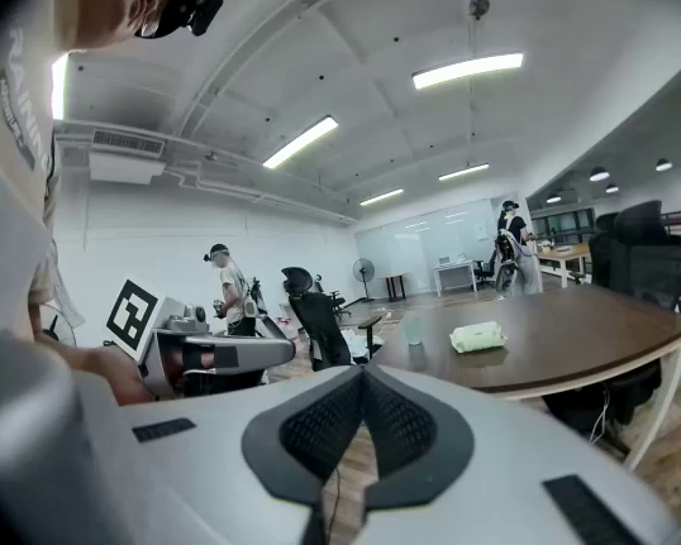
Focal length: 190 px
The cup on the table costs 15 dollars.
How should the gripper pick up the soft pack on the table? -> Grip it gently without squashing it.
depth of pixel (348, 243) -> Around 6.44 m.
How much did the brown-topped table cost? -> The photo doesn't show what the table cost, so I can't tell.
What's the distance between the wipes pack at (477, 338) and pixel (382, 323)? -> Around 3.10 m.
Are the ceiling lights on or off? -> The ceiling lights are on.
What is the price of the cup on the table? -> 15 dollars
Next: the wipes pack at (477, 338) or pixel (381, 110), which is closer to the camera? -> The wipes pack at (477, 338).
